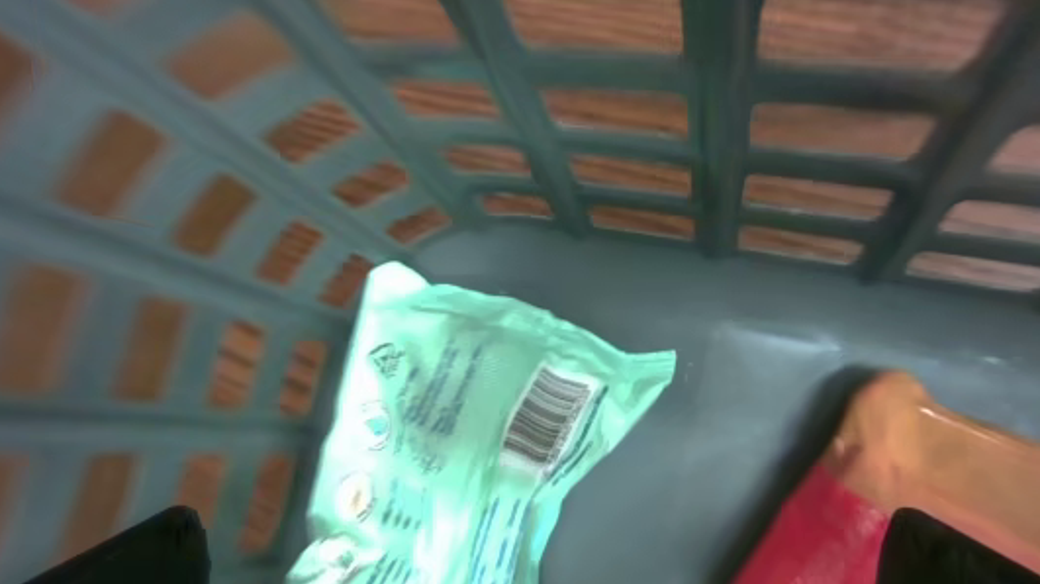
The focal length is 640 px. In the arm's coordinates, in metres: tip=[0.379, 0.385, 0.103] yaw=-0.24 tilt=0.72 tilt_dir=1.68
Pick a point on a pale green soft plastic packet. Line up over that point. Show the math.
Pale green soft plastic packet: at (494, 396)
Where the gripper would land: (613, 508)
Gap right in the picture: about -0.024 m
Gap up in the picture: about 0.027 m
Picture right, in the arm's axes = (cos(yaw), sin(yaw)) = (cos(-0.24), sin(-0.24)) = (0.971, -0.238)
Picture up, in the arm's axes = (-sin(yaw), cos(yaw)) = (0.238, 0.971)
Move = gap right * picture right + gap up * picture up = -0.024 * (0.971, -0.238) + 0.027 * (0.238, 0.971) = (-0.017, 0.032) m
New position = tip + move = (0.379, 0.385) + (-0.017, 0.032) = (0.362, 0.417) m
Distance to move = sqrt((-0.017)^2 + 0.032^2) = 0.036 m
Lined up already (within 0.02 m)? 0.036 >= 0.02, so no
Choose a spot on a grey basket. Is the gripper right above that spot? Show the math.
Grey basket: at (102, 277)
Where the gripper would land: (613, 508)
Gap right in the picture: about -0.080 m
Gap up in the picture: about 0.044 m
Picture right, in the arm's axes = (cos(yaw), sin(yaw)) = (cos(-0.24), sin(-0.24)) = (0.971, -0.238)
Picture up, in the arm's axes = (-sin(yaw), cos(yaw)) = (0.238, 0.971)
Move = gap right * picture right + gap up * picture up = -0.080 * (0.971, -0.238) + 0.044 * (0.238, 0.971) = (-0.067, 0.062) m
New position = tip + move = (0.379, 0.385) + (-0.067, 0.062) = (0.312, 0.447) m
Distance to move = sqrt((-0.067)^2 + 0.062^2) = 0.091 m
Lined up (within 0.02 m)? 0.091 >= 0.02, so no
